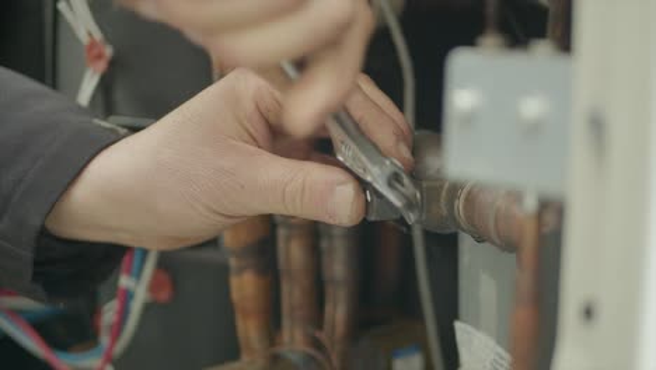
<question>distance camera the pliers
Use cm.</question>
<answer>Looks like 63.2 centimetres.</answer>
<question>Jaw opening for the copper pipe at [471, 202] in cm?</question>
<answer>Roughly 2.9 centimetres.</answer>
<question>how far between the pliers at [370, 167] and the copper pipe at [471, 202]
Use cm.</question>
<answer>~5.8 centimetres</answer>
